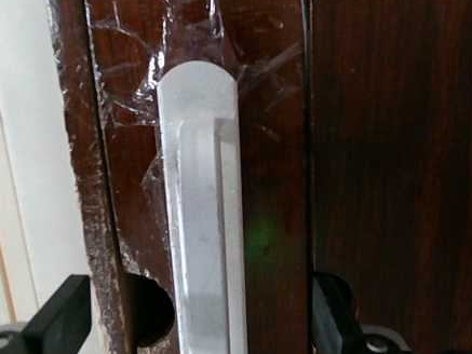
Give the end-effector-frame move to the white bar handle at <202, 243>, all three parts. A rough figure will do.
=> Right 3 millimetres, up 18 millimetres, back 18 millimetres.
